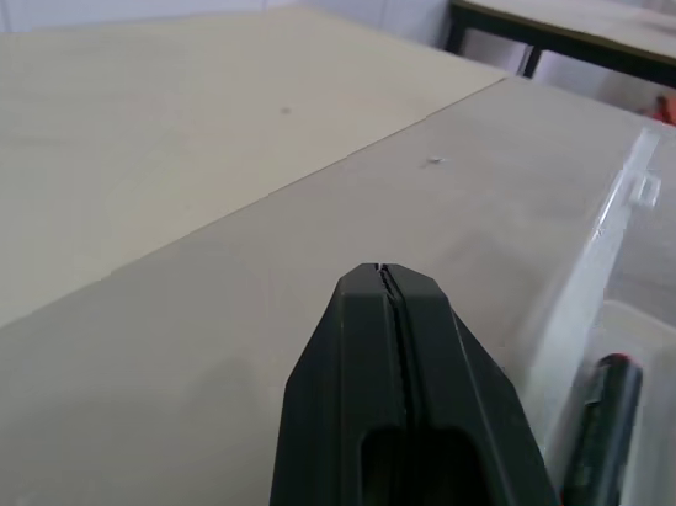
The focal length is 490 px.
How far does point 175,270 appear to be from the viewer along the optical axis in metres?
0.226

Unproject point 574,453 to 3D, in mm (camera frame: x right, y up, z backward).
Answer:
(83, -71, -167)

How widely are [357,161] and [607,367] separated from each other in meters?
0.215

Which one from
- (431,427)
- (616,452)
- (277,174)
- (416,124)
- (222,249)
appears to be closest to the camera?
(431,427)

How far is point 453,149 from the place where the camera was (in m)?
0.399

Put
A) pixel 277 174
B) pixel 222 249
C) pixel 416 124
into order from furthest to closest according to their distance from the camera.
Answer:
pixel 416 124 > pixel 277 174 > pixel 222 249

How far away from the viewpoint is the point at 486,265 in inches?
10.42

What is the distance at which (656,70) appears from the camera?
0.952m

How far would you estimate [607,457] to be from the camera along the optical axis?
0.162m

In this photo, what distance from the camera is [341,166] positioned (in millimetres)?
342

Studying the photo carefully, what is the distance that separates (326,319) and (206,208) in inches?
8.65

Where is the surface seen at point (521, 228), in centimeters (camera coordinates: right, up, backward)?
(11.8, 1.6, -30.9)

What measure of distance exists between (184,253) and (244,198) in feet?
0.221

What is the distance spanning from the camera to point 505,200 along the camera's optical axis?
340 mm

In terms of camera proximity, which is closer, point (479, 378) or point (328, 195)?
point (479, 378)

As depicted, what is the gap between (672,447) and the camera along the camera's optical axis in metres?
0.181

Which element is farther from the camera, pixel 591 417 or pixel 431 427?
pixel 591 417

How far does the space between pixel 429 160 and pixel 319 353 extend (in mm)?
322

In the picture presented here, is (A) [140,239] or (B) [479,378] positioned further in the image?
(A) [140,239]

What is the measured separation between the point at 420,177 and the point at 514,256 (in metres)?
0.097

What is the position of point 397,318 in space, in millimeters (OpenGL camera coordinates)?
(9, -10, -73)

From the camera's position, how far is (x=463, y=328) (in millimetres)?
73

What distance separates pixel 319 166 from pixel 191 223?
10.7 centimetres
